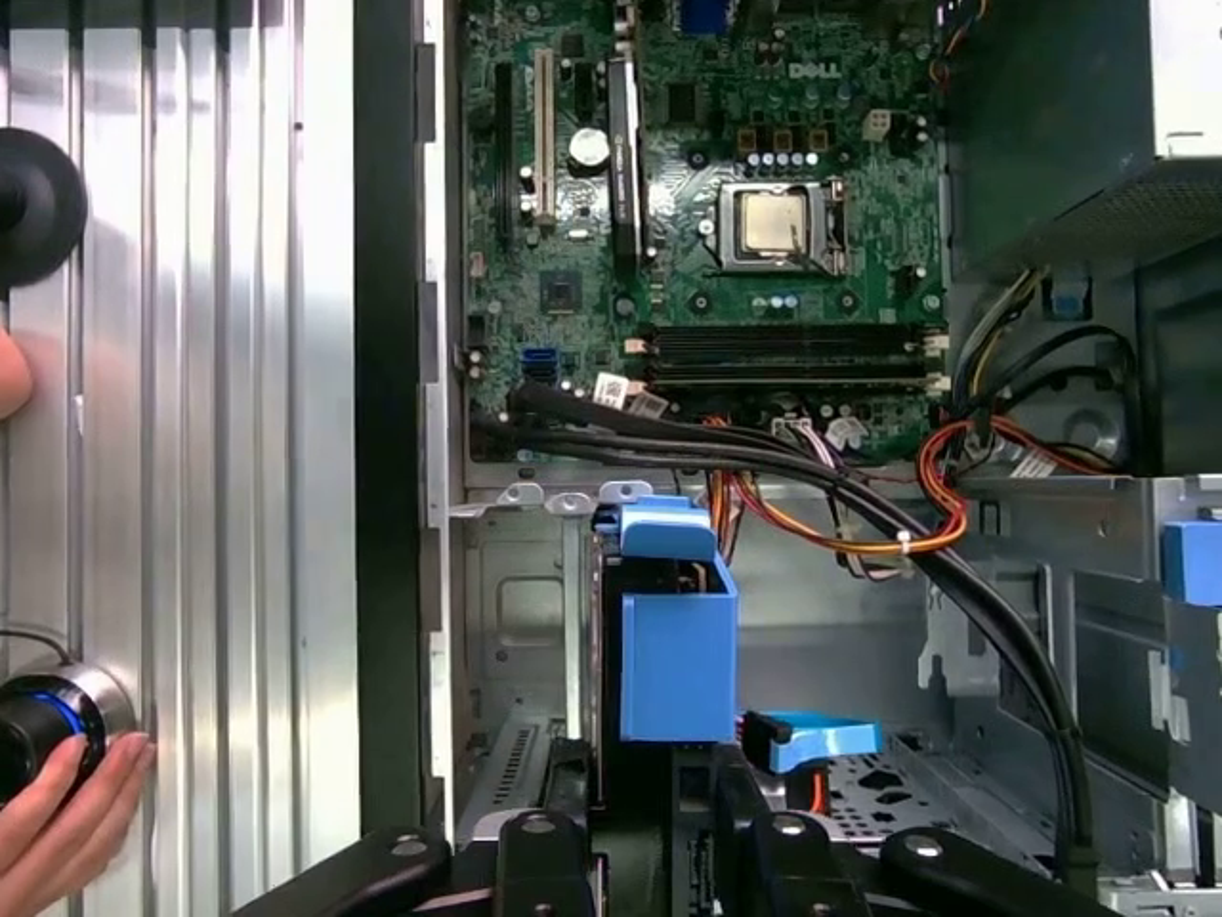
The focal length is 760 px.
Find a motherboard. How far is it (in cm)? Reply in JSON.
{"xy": [701, 220], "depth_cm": 38.5}
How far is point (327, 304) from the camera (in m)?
0.40
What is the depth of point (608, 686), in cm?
13.5
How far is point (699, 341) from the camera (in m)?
0.38
